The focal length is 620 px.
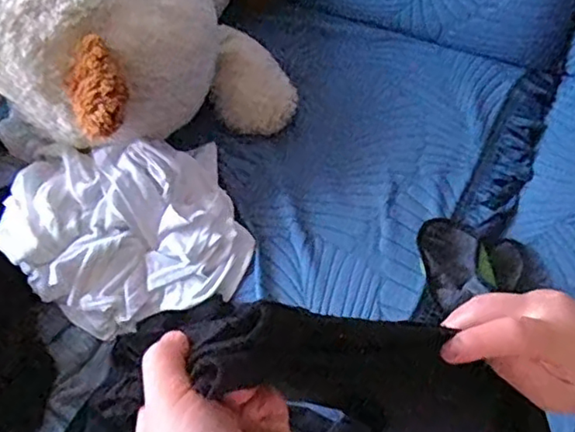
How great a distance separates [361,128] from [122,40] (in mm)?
349

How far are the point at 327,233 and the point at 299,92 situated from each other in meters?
0.246

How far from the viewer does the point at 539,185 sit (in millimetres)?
811

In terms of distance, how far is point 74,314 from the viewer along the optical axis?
71.5 cm

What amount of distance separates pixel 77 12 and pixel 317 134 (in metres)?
0.346

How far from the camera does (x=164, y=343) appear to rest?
12.69 inches

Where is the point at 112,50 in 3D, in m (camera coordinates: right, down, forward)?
(-0.187, -0.177, 0.675)

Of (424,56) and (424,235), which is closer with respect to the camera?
(424,235)

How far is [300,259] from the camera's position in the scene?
750 millimetres

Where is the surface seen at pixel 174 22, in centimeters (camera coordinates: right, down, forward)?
(-13.2, -22.7, 73.7)

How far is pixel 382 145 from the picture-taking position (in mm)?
852

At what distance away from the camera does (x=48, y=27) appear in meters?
0.660

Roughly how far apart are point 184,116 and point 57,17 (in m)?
0.173

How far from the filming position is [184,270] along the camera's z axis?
73.0cm

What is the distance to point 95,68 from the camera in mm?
650

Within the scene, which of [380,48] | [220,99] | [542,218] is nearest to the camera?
[542,218]

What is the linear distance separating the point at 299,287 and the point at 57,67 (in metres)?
0.356

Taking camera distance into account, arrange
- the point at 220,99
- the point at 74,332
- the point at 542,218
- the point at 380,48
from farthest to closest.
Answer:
the point at 380,48
the point at 220,99
the point at 542,218
the point at 74,332

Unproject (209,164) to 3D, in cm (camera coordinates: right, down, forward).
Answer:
(-10.2, -6.7, 81.6)

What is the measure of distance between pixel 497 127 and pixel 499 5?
17.5cm

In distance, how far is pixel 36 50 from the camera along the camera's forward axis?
0.662 m

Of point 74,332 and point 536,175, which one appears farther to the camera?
point 536,175

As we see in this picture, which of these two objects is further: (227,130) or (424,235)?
(227,130)
